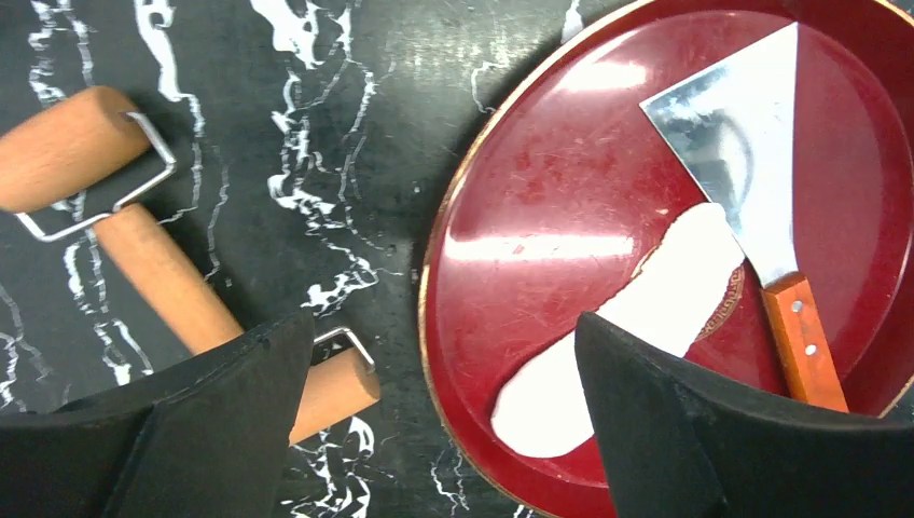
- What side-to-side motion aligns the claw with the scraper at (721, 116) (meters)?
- 0.137 meters to the right
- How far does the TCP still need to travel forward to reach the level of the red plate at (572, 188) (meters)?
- 0.096 meters
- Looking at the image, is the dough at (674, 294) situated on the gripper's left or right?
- right
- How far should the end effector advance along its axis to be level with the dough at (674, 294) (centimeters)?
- 6.9 centimeters
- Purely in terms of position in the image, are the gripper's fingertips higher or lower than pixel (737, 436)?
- higher
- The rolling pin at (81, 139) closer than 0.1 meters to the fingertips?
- nope
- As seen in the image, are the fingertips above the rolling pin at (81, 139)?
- nope
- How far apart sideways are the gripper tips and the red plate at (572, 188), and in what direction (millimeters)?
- 64 millimeters to the right
